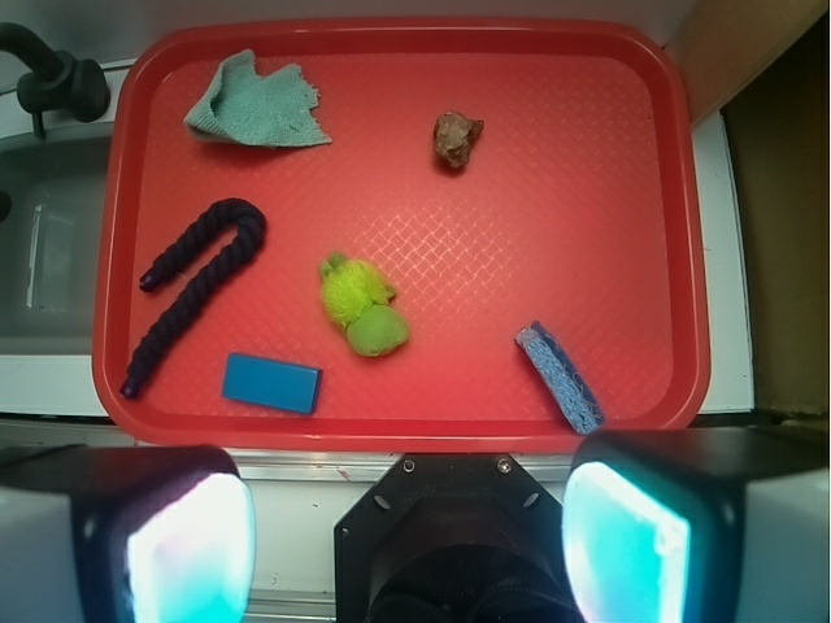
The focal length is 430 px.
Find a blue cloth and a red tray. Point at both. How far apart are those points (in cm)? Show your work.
Blue cloth: at (257, 101), depth ≈ 31.1 cm
Red tray: at (403, 421), depth ≈ 29.3 cm
Gap in the image plane ≈ 25.5 cm
Depth gap = 31.1 − 29.3 = 1.8 cm
Straight-line distance = √(gap in the image plane² + depth gap²) = √(25.5² + 1.8²) = 25.6 cm
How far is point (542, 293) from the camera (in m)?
0.302
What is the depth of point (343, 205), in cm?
31.0
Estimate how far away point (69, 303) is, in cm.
32.5
